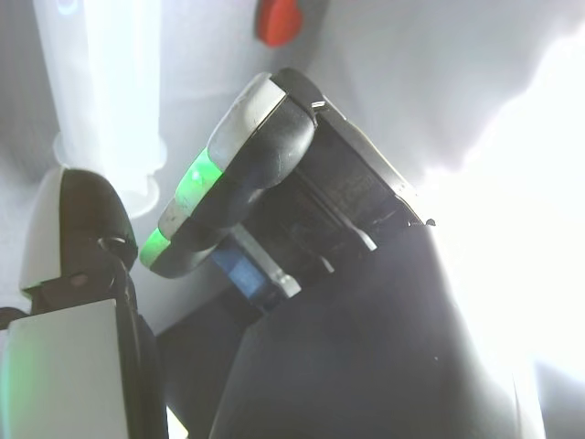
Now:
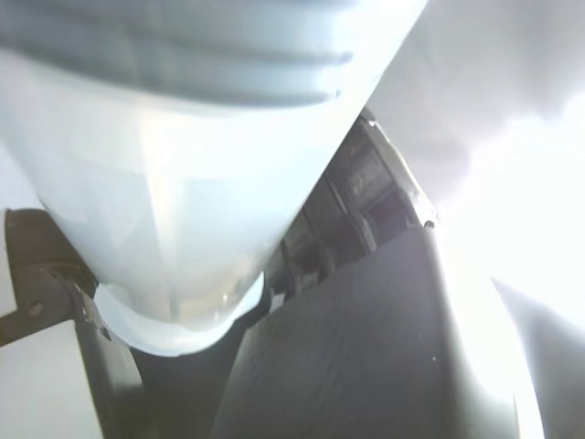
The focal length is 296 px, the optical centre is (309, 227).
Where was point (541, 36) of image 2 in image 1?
[435, 106]
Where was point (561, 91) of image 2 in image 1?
[457, 143]
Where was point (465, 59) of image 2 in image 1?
[390, 122]
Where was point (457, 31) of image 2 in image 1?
[382, 103]
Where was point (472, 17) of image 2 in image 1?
[389, 95]
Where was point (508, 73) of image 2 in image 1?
[419, 131]
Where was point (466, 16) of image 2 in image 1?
[386, 94]
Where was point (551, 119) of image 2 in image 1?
[455, 162]
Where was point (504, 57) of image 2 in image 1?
[414, 120]
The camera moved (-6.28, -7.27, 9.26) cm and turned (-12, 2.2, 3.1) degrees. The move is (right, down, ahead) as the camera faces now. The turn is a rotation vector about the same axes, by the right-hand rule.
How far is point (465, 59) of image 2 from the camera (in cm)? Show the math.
Match in image 1: (390, 122)
Lens distortion: small
With the camera's turn undone = (390, 122) rotated by (12, -2.2, -3.1) degrees = (378, 42)
Disparity in x = 378 - 465 = -87 px
Pixels from centre = 378 - 309 = 69 px
Depth = (focal length * move right - pixels from centre * move ahead) / disparity = (296 * (-6.28) - 69 * 9.26) / (-87) = (-1858.88 - 638.94) / (-87) = -2497.82 / (-87) = 28.7 cm
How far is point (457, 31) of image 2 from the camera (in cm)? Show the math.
Match in image 1: (382, 103)
Lens distortion: small
With the camera's turn undone = (382, 103) rotated by (12, -2.2, -3.1) degrees = (369, 19)
Disparity in x = 369 - 457 = -88 px
Pixels from centre = 369 - 309 = 60 px
Depth = (focal length * move right - pixels from centre * move ahead) / disparity = (296 * (-6.28) - 60 * 9.26) / (-88) = (-1858.88 - 555.6) / (-88) = -2414.48 / (-88) = 27.4 cm
